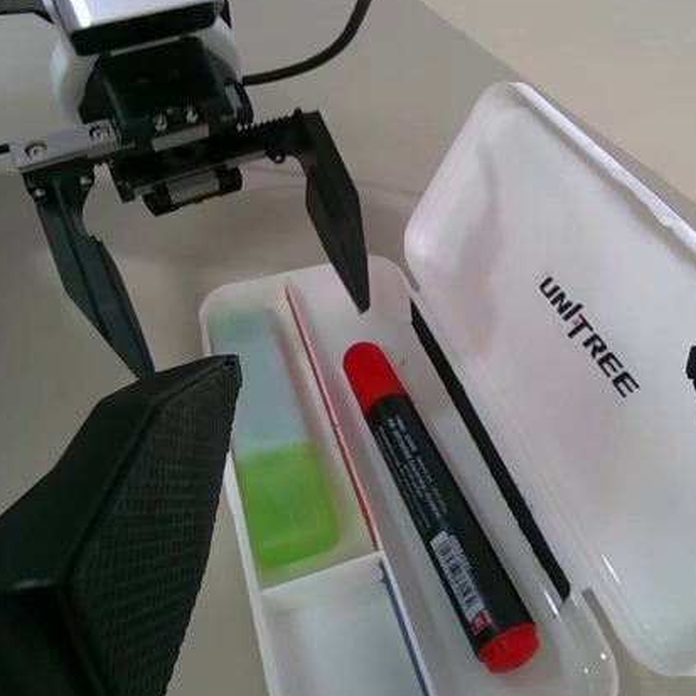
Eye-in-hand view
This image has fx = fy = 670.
<question>If I drag the green marker near [292, 523] straight away from the red marker near [497, 624], which way does it move in the image, left or right?</question>
<answer>left</answer>
<question>Which side of the red marker near [497, 624] do I nudge, left or right, so it ends up closer to the middle of the image?</question>
<answer>right</answer>
